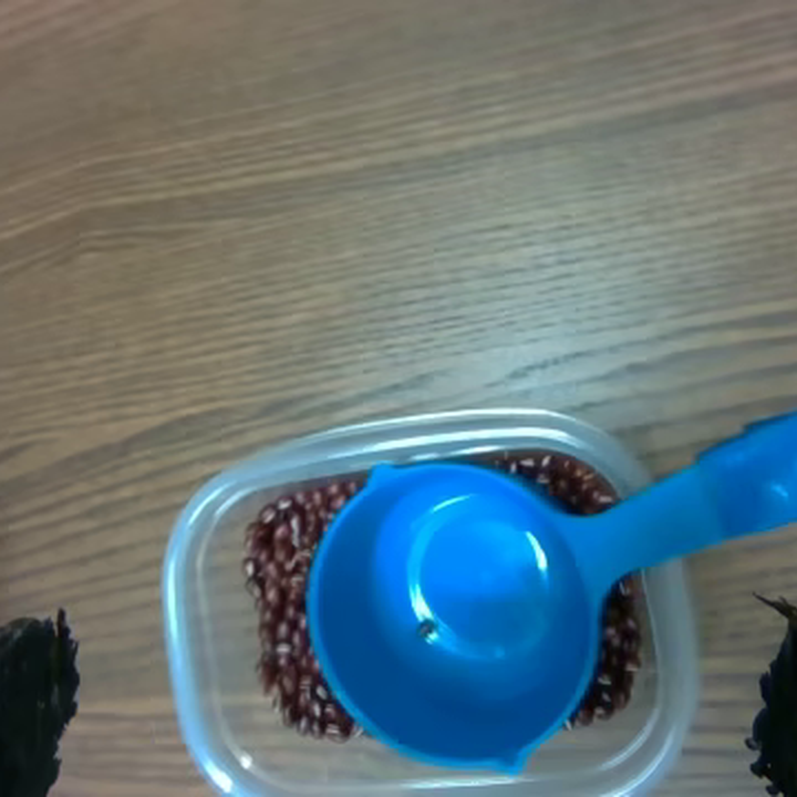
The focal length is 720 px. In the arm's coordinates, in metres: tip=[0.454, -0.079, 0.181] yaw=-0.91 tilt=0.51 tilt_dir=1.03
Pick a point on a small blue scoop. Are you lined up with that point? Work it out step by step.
Small blue scoop: at (466, 576)
Going straight down, the gripper lands at: (513, 526)
Error right in the image ~ -0.015 m
Error up in the image ~ -0.018 m
Image right, in the arm's axes = (cos(yaw), sin(yaw)) = (cos(-0.91), sin(-0.91)) = (0.614, -0.790)
Image up, in the arm's axes = (-sin(yaw), cos(yaw)) = (0.790, 0.614)
Move = error right * image right + error up * image up = -0.015 * (0.614, -0.790) + (-0.018) * (0.790, 0.614) = (-0.023, 0.001) m
New position = tip + move = (0.454, -0.079) + (-0.023, 0.001) = (0.431, -0.078) m
Length of the move = sqrt((-0.023)**2 + 0.001**2) = 0.023 m
Lined up (within 0.02 m)? 0.023 >= 0.02, so no
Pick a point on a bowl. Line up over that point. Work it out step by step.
Bowl: at (603, 760)
Going straight down, the gripper lands at: (513, 526)
Error right in the image ~ 0.028 m
Error up in the image ~ -0.068 m
Image right, in the arm's axes = (cos(yaw), sin(yaw)) = (cos(-0.91), sin(-0.91)) = (0.614, -0.790)
Image up, in the arm's axes = (-sin(yaw), cos(yaw)) = (0.790, 0.614)
Move = error right * image right + error up * image up = 0.028 * (0.614, -0.790) + (-0.068) * (0.790, 0.614) = (-0.037, -0.064) m
New position = tip + move = (0.454, -0.079) + (-0.037, -0.064) = (0.417, -0.143) m
Length of the move = sqrt((-0.037)**2 + (-0.064)**2) = 0.074 m
Lined up to begin with (within 0.02 m)? 0.074 >= 0.02, so no
